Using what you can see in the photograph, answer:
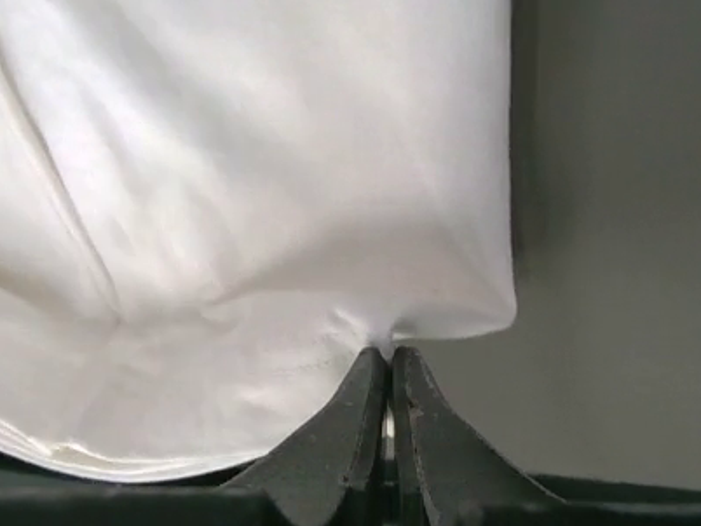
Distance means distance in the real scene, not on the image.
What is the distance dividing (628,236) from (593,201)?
12mm

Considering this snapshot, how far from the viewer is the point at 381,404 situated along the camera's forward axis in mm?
110

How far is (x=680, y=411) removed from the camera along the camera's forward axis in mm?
184

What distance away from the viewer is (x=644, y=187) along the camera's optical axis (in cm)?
14.7

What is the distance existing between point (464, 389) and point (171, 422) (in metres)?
0.085

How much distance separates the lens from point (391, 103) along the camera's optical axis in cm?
14.9

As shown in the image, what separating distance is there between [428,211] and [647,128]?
0.170 feet

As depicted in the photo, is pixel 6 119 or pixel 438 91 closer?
pixel 438 91

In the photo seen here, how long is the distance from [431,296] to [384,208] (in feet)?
0.081

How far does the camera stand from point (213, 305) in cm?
19.9

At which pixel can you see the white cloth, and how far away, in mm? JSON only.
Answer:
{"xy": [201, 124], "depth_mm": 168}

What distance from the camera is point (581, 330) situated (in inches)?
6.99

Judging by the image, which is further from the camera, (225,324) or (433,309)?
(225,324)

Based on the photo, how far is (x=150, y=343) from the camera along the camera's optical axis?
0.209m

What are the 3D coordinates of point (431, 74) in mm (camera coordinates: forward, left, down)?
(141, -17, -39)

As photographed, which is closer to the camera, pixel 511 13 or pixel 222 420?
pixel 511 13

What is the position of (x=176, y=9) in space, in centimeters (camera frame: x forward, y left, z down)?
(15.3, 3.8, -5.6)

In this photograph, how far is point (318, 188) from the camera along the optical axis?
169 millimetres
